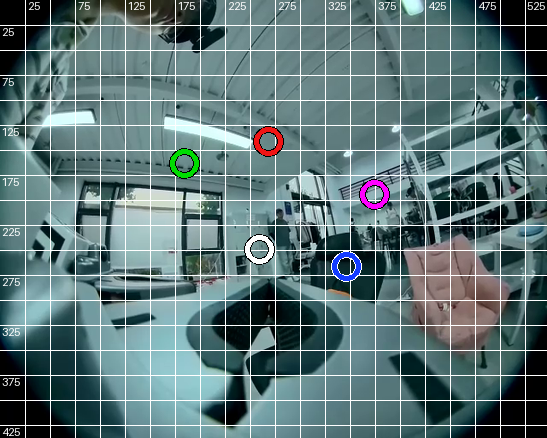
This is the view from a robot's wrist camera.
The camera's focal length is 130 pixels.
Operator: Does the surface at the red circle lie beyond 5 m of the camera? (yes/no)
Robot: No
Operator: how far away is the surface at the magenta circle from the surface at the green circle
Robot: 6.28 m
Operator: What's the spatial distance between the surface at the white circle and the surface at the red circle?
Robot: 2.21 m
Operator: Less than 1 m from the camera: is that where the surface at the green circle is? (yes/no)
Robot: No
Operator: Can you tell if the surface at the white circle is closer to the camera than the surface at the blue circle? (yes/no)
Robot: No
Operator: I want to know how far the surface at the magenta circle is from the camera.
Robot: 4.31 m
